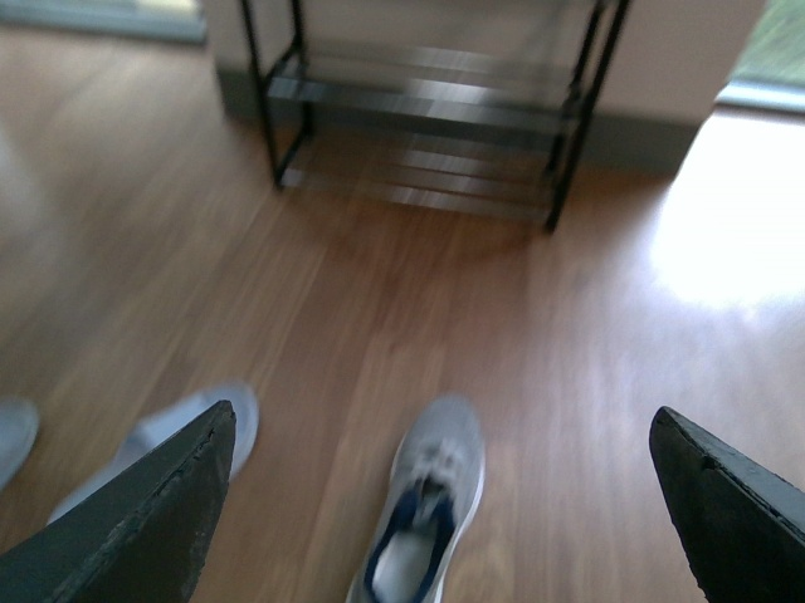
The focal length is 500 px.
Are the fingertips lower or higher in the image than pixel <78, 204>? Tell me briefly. In the image, the fingertips appear lower than pixel <78, 204>.
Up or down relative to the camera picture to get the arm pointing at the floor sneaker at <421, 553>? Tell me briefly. Down from the camera's view.
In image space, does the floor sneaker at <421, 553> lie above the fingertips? No.
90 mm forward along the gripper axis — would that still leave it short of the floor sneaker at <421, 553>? yes
